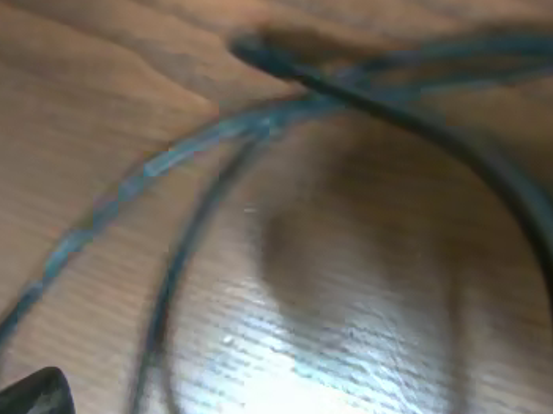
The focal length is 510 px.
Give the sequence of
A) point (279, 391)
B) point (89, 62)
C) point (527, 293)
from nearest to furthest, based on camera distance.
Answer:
point (527, 293) → point (279, 391) → point (89, 62)

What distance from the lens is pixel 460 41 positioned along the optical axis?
13.4 centimetres

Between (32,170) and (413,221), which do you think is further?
(32,170)

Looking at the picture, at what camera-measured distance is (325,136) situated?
14.4 cm

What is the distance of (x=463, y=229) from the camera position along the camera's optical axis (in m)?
0.132

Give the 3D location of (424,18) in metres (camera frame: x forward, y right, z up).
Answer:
(0.137, 0.040, 0.051)

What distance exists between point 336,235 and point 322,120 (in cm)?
3.3

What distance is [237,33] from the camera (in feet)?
0.504

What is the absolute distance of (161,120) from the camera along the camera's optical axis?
161 mm

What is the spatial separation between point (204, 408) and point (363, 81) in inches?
4.20

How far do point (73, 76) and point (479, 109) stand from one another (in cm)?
12.6

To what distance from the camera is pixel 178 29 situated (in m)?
0.160

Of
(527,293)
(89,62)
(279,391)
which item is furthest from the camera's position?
(89,62)

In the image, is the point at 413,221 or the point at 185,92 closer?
the point at 413,221

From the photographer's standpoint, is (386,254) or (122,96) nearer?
(386,254)

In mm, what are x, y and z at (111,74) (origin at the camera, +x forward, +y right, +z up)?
(167, -51, 41)

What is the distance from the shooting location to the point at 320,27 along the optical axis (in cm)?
14.6

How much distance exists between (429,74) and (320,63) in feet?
0.100

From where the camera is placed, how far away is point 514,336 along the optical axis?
0.416 feet

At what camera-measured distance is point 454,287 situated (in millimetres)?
132

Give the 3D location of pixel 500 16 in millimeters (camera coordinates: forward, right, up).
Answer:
(131, 58, 50)

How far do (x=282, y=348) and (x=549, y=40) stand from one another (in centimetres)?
10.9

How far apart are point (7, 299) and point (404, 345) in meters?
0.132
